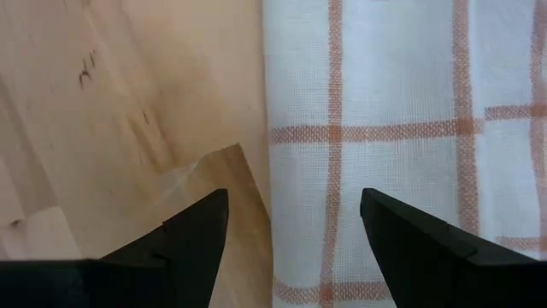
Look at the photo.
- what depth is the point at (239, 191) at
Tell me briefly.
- From the lens, the point at (239, 191) is about 13.4 centimetres away.
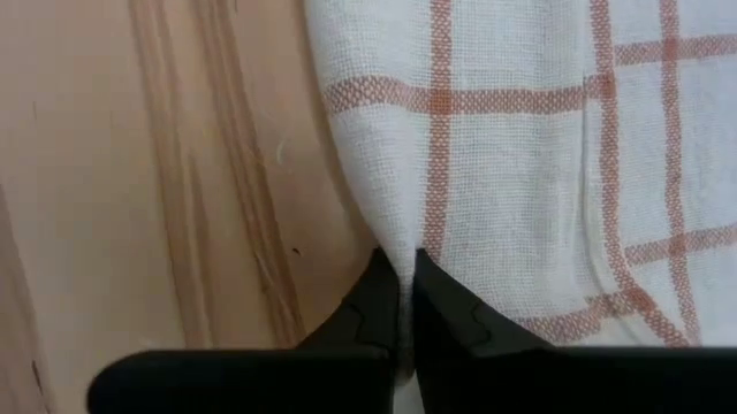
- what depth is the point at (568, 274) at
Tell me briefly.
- From the lens, the point at (568, 274) is about 11.7 centimetres away.
